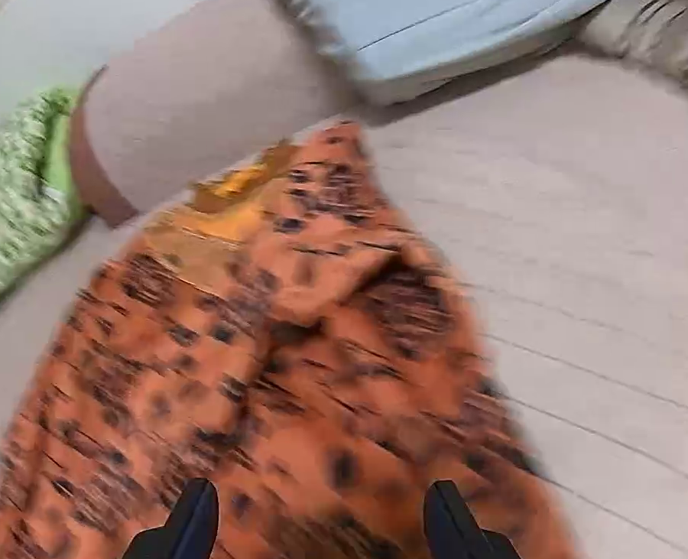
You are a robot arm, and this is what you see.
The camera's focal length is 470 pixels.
Distance from camera: which is greater, the point at (53, 38) or the point at (508, 239)? Answer in a sentence. The point at (53, 38) is the farther one.
Depth estimate for the point at (421, 371), please. Measure in metres. Tell me briefly. 0.277 m from the camera.
Could you estimate how far the point at (387, 92) is from the camera? Measure in metres. Tell me briefly. Roughly 0.467 m.
In this picture, how far from the camera is the point at (27, 396)? Measure in metres. Answer in a sentence. Its depth is about 0.453 m.
Of the point at (446, 505) and the point at (401, 247), which one is farther from the camera? Tell me briefly. Probably the point at (401, 247).
Let me check the distance from the point at (508, 239) to the point at (387, 92). Measure in metres. Answer in a sentence. The distance is about 0.224 m.
